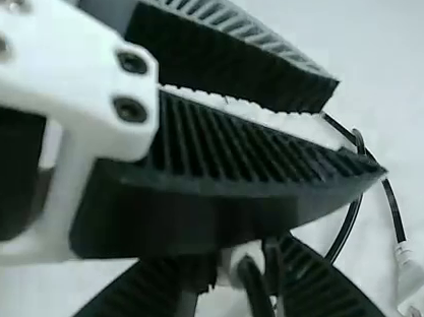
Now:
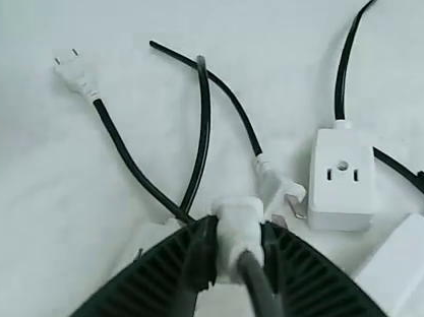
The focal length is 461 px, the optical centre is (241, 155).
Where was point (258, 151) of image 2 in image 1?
[402, 238]
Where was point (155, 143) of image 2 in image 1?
hidden
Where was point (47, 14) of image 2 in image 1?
hidden
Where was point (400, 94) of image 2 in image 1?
out of view
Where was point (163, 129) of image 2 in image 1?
hidden
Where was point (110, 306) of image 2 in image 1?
on the gripper
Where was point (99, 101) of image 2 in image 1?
hidden
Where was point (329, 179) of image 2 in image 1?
out of view
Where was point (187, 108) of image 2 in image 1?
hidden
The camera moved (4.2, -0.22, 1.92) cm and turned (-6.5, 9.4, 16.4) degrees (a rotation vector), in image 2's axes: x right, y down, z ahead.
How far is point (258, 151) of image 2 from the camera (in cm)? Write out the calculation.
Match in image 1: (402, 238)
Lens distortion: small
With the camera's turn undone = (402, 238) rotated by (6.5, -9.4, -16.4) degrees = (329, 147)
Disparity in x = 329 - 258 = 71 px
Pixels from centre = 329 - 241 = 88 px
Depth = (focal length · move right - pixels from centre · move ahead) / disparity = (461 · 4.2 - 88 · 1.92) / 71 = (1936.2 - 168.96) / 71 = 1767.24 / 71 = 24.9 cm
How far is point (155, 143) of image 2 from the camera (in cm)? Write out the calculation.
Match in image 1: hidden, so can't triangulate
Depth ≈ 26.6 cm
